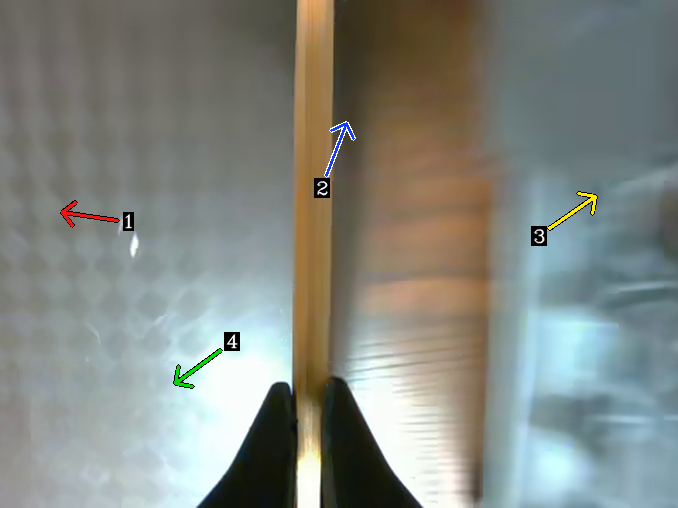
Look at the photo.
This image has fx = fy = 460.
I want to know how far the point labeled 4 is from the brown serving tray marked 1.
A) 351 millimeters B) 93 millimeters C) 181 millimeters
B

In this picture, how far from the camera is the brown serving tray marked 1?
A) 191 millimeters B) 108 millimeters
A

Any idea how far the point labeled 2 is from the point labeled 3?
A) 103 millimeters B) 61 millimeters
A

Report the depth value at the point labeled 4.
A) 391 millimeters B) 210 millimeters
B

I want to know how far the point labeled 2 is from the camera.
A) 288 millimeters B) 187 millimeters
B

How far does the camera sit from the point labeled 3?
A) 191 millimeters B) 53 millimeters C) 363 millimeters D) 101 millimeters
A

